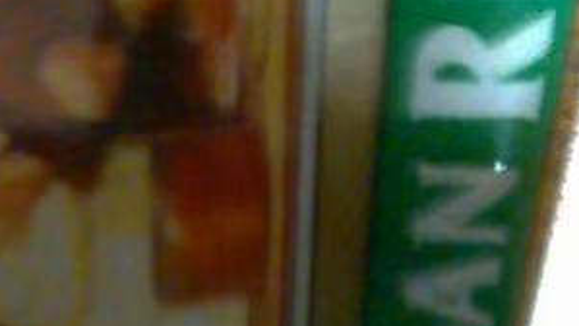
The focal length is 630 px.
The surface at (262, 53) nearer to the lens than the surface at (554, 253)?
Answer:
Yes.
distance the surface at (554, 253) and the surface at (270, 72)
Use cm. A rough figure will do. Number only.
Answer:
6
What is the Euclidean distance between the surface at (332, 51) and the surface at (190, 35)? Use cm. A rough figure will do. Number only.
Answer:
1
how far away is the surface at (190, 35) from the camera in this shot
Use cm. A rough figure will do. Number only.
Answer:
5
